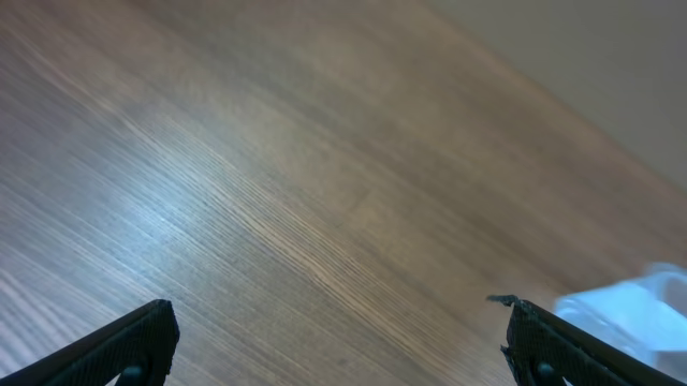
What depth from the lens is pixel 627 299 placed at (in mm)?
308

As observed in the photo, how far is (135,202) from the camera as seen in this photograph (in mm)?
265

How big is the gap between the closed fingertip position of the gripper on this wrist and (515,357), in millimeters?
48

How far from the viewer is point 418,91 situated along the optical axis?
1.282ft

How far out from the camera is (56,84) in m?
0.284

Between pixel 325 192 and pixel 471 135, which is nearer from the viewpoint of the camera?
pixel 325 192

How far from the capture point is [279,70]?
0.350m

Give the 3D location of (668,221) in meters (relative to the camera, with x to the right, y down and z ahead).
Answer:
(0.397, 0.034, 0.423)

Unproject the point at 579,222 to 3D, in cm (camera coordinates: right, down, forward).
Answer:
(25.9, 3.2, 38.1)

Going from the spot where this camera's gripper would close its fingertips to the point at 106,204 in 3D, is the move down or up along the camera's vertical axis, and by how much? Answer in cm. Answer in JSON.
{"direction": "up", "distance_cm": 2.6}

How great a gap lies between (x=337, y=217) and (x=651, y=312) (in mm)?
289

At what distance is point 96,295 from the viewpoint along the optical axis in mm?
235

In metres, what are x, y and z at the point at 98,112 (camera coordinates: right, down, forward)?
(-0.203, -0.068, 0.284)

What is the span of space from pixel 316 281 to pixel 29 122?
254mm

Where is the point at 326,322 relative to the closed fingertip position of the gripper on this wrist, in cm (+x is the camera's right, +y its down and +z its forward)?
(-1.3, 6.6, 17.4)

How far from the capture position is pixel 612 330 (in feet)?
1.083

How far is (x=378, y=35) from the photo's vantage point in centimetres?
40.8

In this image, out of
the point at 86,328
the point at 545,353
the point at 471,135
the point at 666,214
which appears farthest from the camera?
the point at 666,214

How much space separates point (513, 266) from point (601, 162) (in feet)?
0.701

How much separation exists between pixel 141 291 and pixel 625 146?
1.871ft

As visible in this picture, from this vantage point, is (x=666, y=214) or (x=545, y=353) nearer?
(x=545, y=353)

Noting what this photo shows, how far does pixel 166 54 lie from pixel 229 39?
0.202 feet

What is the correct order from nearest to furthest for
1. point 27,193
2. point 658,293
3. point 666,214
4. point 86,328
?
1. point 86,328
2. point 27,193
3. point 658,293
4. point 666,214

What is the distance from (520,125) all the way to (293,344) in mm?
351

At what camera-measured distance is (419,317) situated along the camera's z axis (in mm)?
291

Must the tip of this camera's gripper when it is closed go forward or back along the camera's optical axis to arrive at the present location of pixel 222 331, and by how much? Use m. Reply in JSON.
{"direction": "forward", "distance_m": 0.152}
